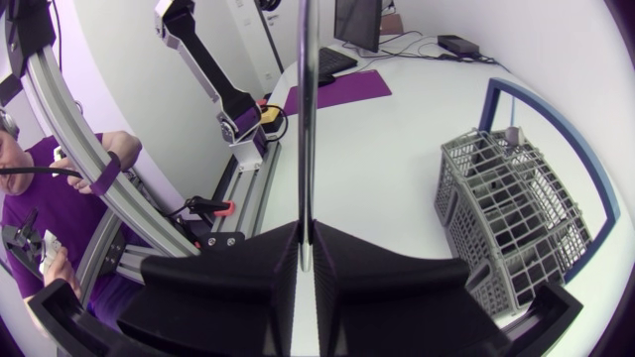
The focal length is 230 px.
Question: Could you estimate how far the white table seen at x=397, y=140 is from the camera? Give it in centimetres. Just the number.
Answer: 46.2

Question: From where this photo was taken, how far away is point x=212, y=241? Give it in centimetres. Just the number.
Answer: 32.9

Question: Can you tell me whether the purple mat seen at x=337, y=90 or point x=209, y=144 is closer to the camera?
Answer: purple mat seen at x=337, y=90

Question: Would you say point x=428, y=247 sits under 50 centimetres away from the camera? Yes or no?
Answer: yes

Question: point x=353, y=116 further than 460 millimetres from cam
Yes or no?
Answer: yes

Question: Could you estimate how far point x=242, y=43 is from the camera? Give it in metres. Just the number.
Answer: 2.436

